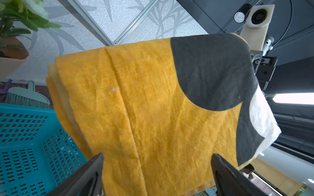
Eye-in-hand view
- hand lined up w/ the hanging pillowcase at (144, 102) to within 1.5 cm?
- no
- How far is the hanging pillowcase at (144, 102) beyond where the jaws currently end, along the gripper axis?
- ~5.0 cm
